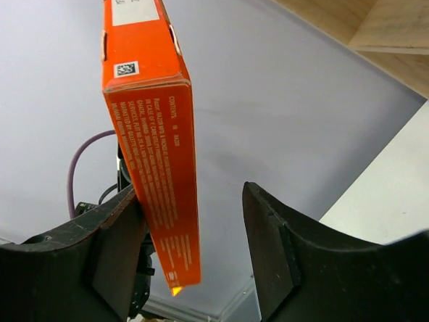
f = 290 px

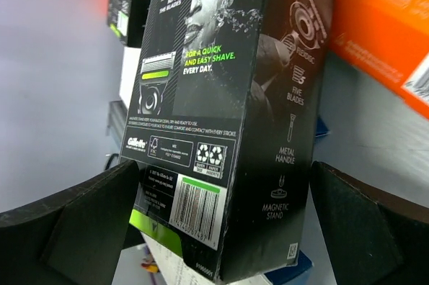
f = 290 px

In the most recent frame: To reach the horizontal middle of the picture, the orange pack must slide left.
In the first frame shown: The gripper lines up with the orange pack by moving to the left.
